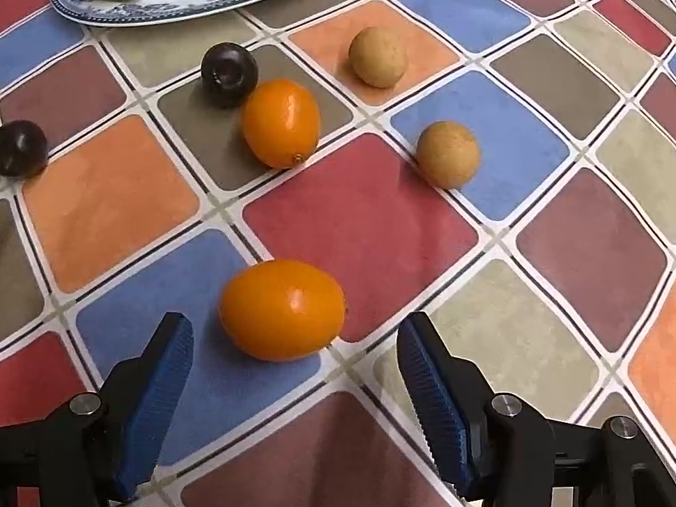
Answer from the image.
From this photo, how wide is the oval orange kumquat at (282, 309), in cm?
3.6 centimeters
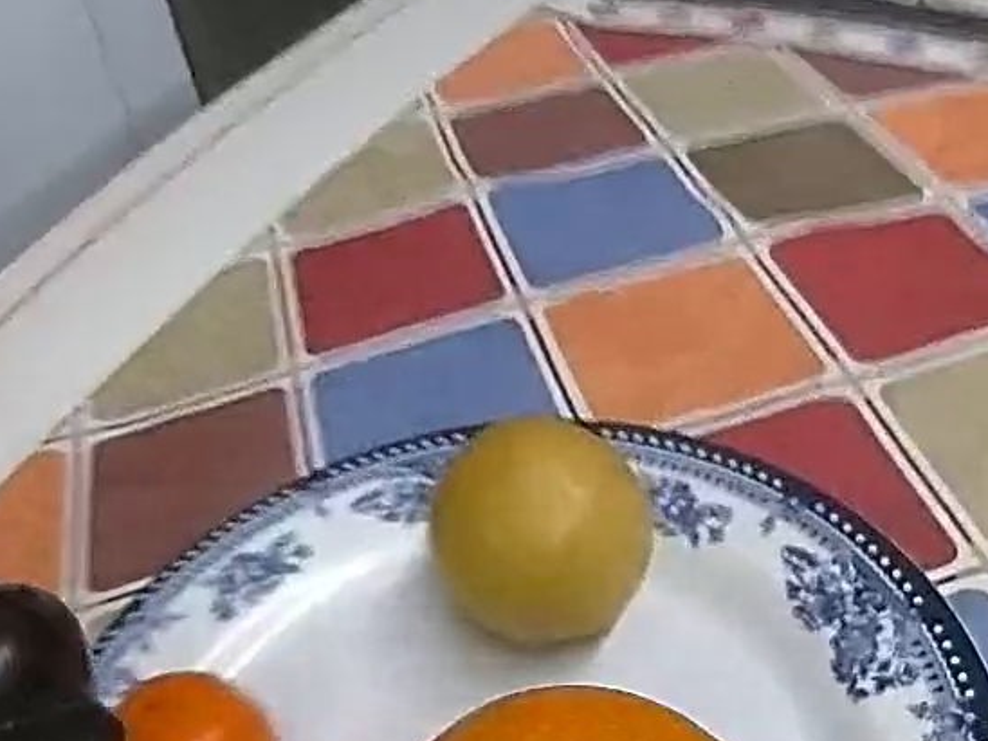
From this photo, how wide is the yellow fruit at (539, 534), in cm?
4.8 centimeters
